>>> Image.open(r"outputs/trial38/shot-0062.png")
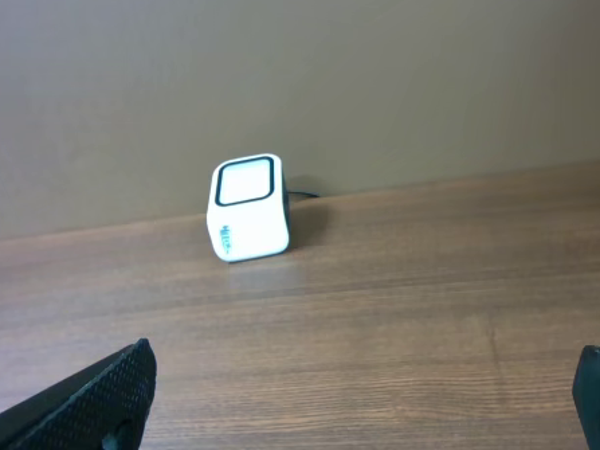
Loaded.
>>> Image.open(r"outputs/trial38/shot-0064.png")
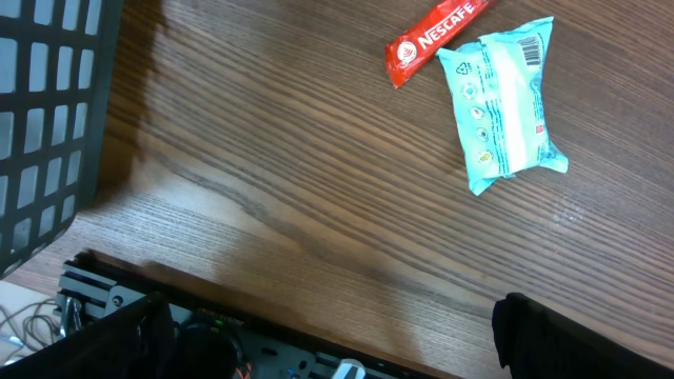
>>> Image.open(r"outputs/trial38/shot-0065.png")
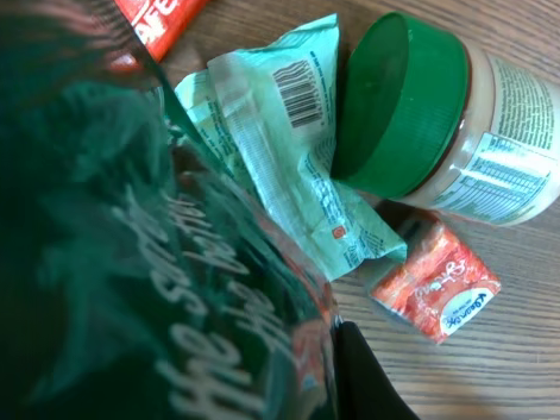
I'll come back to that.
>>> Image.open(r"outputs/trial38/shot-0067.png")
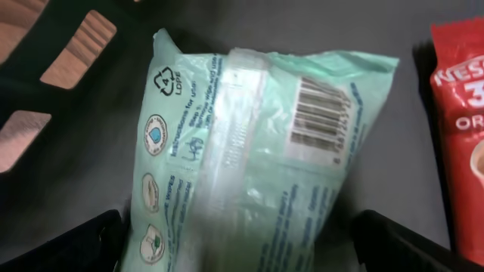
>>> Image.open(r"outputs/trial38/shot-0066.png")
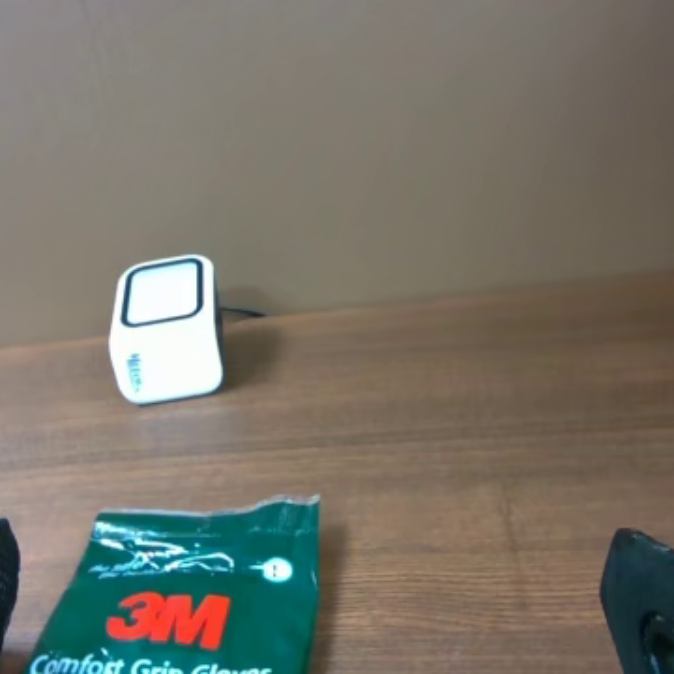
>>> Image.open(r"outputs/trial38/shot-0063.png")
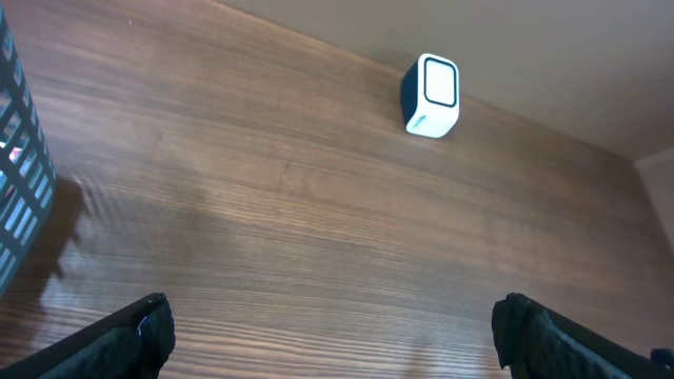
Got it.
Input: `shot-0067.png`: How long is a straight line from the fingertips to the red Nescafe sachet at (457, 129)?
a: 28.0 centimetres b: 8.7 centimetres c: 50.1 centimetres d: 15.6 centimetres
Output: b: 8.7 centimetres
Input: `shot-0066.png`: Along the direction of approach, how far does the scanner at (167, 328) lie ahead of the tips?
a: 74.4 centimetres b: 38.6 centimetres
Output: b: 38.6 centimetres
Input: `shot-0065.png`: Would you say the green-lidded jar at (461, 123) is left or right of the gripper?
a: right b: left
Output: a: right
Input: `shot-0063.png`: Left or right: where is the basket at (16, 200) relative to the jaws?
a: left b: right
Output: a: left
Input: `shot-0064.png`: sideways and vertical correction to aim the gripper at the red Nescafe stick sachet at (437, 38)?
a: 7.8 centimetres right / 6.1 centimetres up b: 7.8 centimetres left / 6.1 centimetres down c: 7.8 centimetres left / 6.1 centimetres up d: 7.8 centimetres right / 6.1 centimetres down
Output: a: 7.8 centimetres right / 6.1 centimetres up
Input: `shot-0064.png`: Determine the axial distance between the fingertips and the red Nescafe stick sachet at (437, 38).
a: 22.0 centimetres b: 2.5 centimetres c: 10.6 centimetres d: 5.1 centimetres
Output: a: 22.0 centimetres
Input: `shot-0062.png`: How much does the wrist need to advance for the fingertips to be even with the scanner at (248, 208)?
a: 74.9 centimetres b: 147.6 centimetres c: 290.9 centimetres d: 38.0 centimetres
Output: d: 38.0 centimetres
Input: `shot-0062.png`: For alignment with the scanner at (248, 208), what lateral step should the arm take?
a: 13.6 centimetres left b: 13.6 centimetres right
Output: a: 13.6 centimetres left
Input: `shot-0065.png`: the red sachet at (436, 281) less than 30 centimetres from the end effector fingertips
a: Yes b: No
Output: a: Yes
